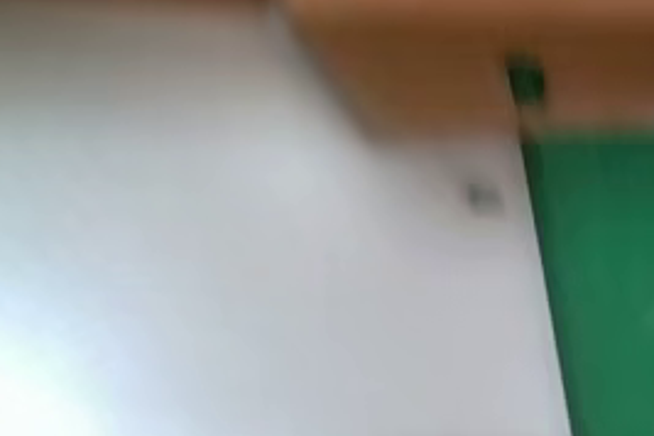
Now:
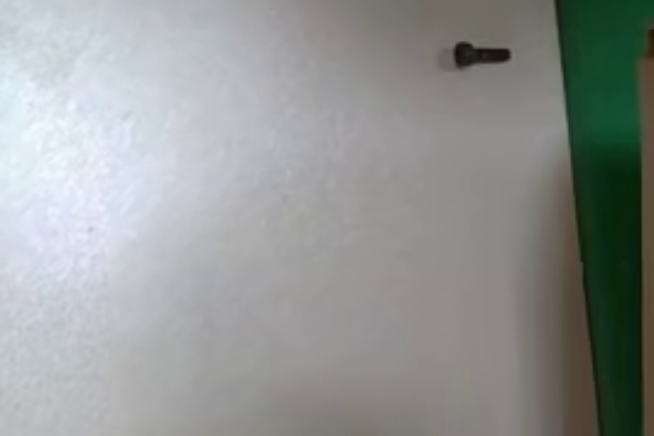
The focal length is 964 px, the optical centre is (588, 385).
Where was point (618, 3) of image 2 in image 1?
[563, 171]
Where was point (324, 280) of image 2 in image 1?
[396, 321]
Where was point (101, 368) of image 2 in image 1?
[261, 365]
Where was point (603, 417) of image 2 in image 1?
[574, 421]
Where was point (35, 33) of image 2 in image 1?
[230, 167]
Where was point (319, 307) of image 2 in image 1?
[393, 337]
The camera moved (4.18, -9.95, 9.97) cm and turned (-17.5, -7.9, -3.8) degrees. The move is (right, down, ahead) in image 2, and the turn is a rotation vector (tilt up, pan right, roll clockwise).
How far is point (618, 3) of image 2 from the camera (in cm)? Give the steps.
Same point in image 1: (563, 171)
Lens distortion: small
Without the rotation = (563, 171) rotated by (17.5, 7.9, 3.8) degrees = (730, -172)
Shift in y = -172 − 3 = -175 px
Pixels from centre = -172 − 385 = -557 px
Depth = (focal length × move down − pixels from centre × move ahead) / shift = (964 × (-9.95) − (-557) × 9.97) / (-175) = (-9591.8 − (-5553.29)) / (-175) = -4038.51 / (-175) = 23.1 cm
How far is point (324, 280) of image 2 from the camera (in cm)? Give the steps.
Same point in image 1: (396, 321)
Lens distortion: small
Without the rotation = (396, 321) rotated by (17.5, 7.9, 3.8) degrees = (539, 4)
Shift in y = 4 − 280 = -276 px
Pixels from centre = 4 − 385 = -381 px
Depth = (focal length × move down − pixels from centre × move ahead) / shift = (964 × (-9.95) − (-381) × 9.97) / (-276) = (-9591.8 − (-3798.57)) / (-276) = -5793.23 / (-276) = 21.0 cm
